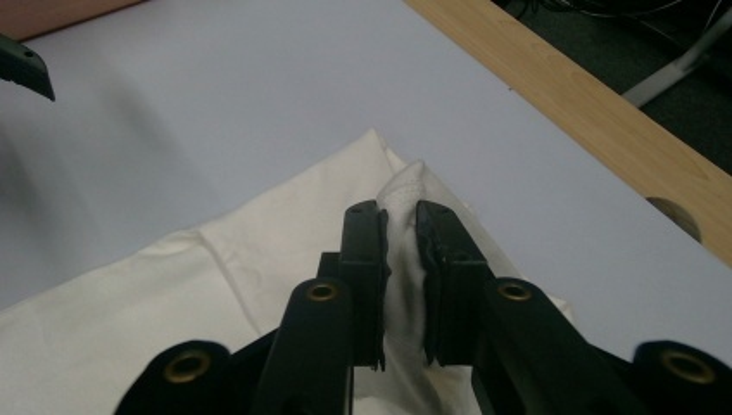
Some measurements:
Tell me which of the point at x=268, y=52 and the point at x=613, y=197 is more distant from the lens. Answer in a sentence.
The point at x=268, y=52 is farther.

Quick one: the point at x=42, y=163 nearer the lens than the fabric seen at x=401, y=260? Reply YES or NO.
NO

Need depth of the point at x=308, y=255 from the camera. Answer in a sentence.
It's roughly 22.2 cm from the lens.

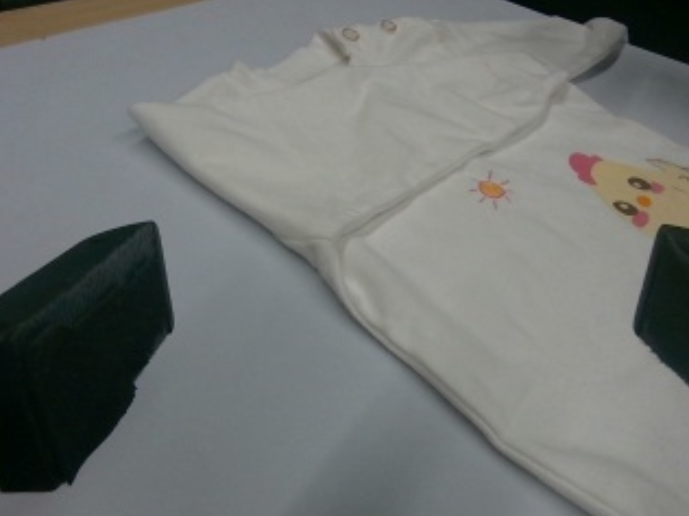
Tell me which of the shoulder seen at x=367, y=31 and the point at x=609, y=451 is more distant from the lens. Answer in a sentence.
The shoulder seen at x=367, y=31 is farther.

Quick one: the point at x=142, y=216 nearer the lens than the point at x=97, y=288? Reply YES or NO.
NO

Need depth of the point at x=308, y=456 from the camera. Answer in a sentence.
It's roughly 14.6 cm from the lens.

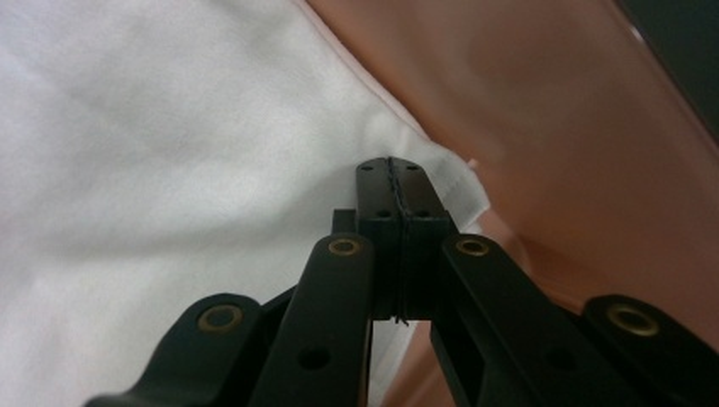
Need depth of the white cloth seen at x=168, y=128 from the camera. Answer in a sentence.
It's roughly 11.1 cm from the lens.

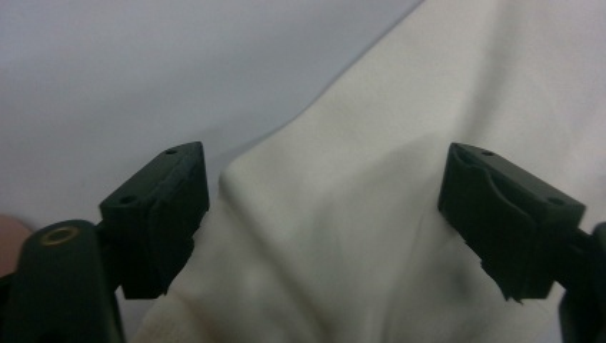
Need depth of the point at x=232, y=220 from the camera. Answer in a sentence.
It's roughly 11.0 cm from the lens.

